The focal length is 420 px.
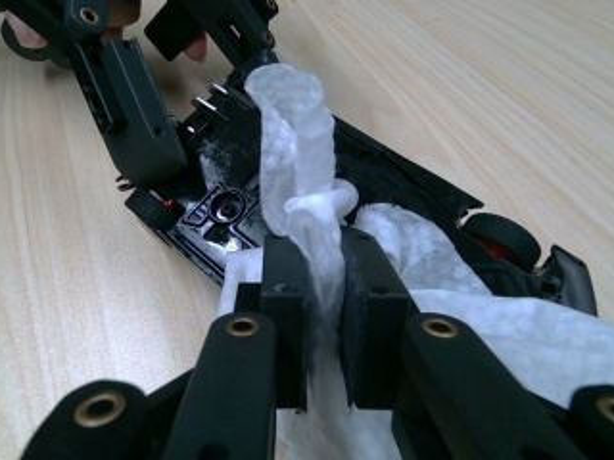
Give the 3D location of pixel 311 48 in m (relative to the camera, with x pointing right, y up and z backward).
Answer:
(0.002, 0.105, -0.242)

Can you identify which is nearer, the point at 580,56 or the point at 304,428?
the point at 304,428

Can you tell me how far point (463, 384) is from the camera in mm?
55

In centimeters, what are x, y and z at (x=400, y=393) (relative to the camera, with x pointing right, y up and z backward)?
(1.5, -2.8, -7.2)

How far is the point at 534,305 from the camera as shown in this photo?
8.8 centimetres

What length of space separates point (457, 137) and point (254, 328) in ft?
0.537

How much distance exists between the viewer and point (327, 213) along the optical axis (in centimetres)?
8.9

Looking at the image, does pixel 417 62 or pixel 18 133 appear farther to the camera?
pixel 417 62

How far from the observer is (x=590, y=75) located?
0.758 ft

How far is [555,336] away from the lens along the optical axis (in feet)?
0.276

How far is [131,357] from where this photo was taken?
0.129 meters

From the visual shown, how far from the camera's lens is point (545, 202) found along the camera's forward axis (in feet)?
0.575

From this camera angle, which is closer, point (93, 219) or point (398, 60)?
point (93, 219)

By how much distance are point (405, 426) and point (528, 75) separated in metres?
0.222

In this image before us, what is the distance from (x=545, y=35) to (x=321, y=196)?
0.240 meters

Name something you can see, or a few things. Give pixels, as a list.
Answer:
- crumpled white wipe (296, 123)

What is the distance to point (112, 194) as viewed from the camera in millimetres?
170
